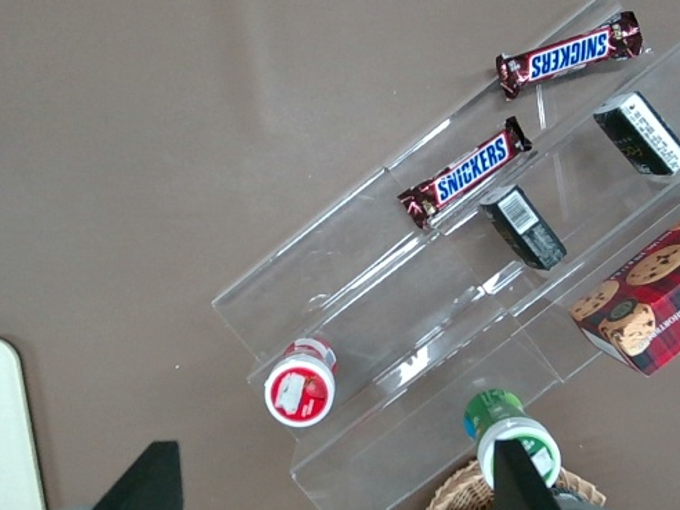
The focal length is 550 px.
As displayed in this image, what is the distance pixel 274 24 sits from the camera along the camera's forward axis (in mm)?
573

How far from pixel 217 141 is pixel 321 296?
196 mm

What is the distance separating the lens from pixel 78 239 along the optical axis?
1.972 feet

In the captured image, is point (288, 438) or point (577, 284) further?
point (288, 438)

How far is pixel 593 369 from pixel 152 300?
1.592 feet

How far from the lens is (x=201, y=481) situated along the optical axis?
62.1cm

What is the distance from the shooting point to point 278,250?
0.59 m

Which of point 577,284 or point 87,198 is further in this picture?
point 87,198

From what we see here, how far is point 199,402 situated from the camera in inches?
24.10

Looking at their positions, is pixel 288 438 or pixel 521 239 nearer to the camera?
pixel 521 239

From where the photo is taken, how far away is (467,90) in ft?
1.86

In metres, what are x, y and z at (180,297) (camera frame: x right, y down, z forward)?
(-0.171, 0.046, 0.602)

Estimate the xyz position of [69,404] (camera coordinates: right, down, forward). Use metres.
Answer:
(-0.292, 0.162, 0.621)

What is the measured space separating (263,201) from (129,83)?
0.590 feet

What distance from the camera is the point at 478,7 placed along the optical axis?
56.1 cm

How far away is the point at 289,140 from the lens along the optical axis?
0.58 m

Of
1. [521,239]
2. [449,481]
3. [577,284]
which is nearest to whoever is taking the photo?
[521,239]

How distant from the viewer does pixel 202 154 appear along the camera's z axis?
0.59 m

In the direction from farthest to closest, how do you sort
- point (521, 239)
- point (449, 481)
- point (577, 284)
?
point (449, 481) → point (577, 284) → point (521, 239)

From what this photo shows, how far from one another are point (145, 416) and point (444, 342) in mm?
338

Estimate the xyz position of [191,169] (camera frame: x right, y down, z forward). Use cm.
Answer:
(-15.6, -9.0, 59.0)

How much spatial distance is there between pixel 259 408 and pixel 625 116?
460 millimetres

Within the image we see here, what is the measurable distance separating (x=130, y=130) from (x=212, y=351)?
24.8cm
